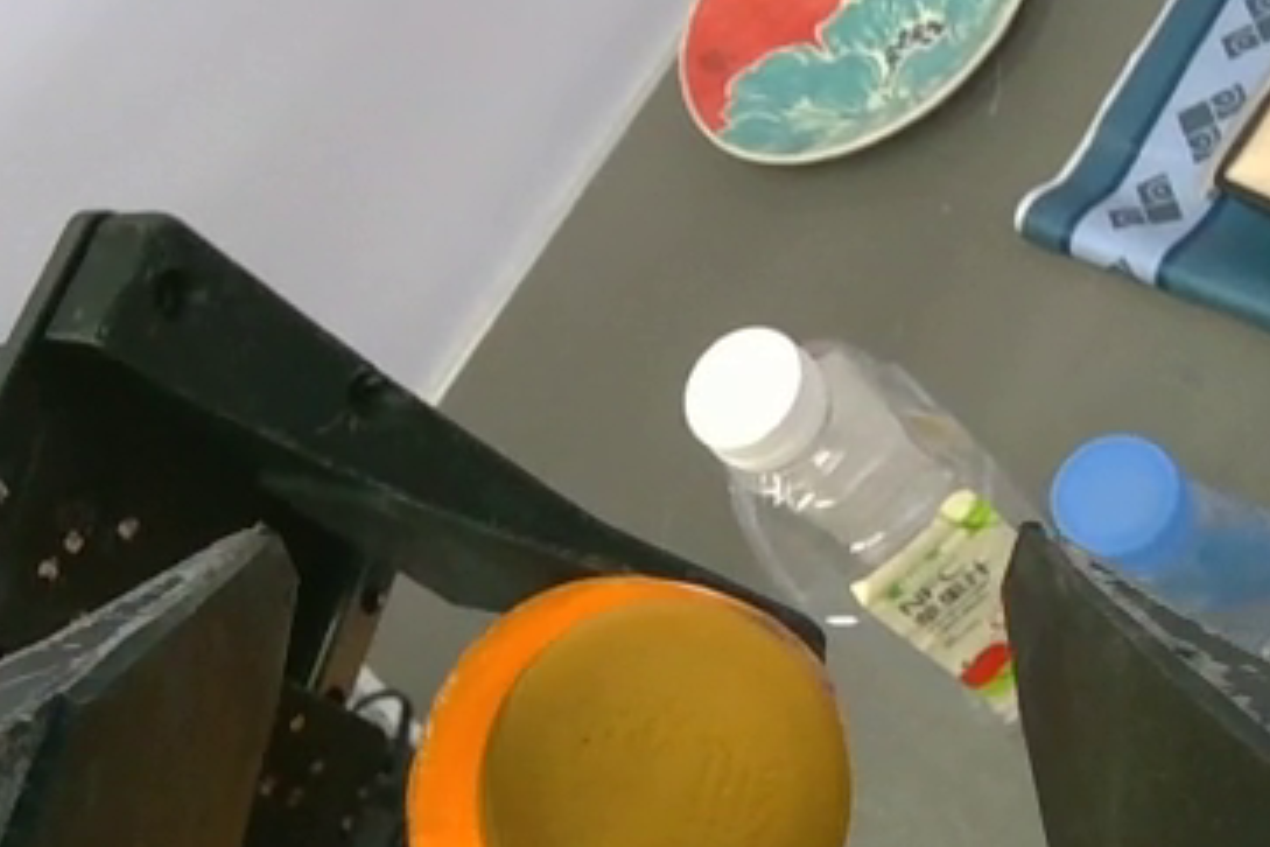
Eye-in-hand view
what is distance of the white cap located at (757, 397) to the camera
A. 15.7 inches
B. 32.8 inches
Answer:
A.
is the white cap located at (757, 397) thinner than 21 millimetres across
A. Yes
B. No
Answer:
B.
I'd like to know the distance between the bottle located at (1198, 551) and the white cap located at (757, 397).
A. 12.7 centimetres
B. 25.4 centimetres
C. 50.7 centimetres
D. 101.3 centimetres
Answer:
A.
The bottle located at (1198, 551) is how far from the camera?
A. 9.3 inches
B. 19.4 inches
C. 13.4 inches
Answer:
C.
